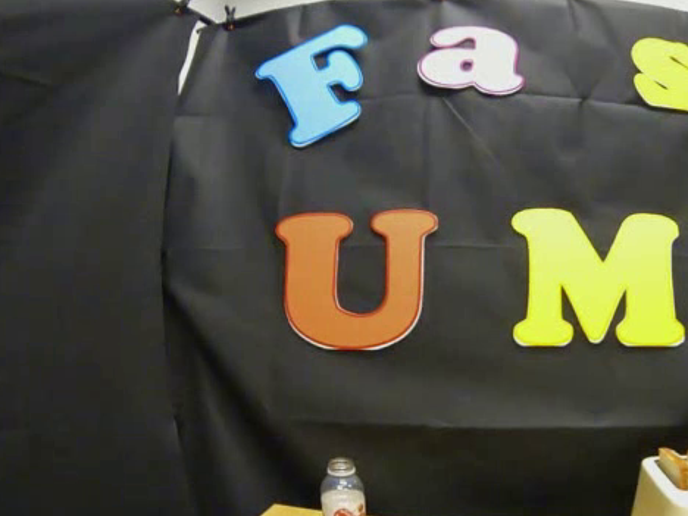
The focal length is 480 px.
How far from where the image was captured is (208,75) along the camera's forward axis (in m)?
1.089

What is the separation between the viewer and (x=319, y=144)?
1013 millimetres

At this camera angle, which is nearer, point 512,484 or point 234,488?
point 512,484

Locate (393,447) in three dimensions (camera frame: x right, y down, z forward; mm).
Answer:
(88, 409, 823)

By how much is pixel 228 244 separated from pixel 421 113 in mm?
516

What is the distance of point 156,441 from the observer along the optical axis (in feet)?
2.819

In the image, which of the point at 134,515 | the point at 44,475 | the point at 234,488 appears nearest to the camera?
the point at 44,475

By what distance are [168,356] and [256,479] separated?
0.353 m

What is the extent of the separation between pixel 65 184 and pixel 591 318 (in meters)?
1.056

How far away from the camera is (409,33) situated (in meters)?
1.045

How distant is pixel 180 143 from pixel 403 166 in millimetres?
525

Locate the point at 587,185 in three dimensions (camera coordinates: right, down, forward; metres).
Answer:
(0.478, -0.188, 0.853)

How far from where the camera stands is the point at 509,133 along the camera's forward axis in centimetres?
92.4

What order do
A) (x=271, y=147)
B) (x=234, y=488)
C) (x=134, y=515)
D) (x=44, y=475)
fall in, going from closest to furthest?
1. (x=44, y=475)
2. (x=134, y=515)
3. (x=234, y=488)
4. (x=271, y=147)

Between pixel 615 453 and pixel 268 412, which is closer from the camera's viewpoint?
pixel 615 453

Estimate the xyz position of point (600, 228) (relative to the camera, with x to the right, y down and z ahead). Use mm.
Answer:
(497, -87, 829)

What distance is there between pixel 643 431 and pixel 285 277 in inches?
31.14

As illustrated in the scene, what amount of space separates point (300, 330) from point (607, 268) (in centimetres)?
62.1

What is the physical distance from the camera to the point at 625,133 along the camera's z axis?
0.843 meters

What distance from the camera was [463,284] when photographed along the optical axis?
0.879m

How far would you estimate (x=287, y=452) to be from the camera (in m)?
0.866

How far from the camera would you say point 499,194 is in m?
0.905
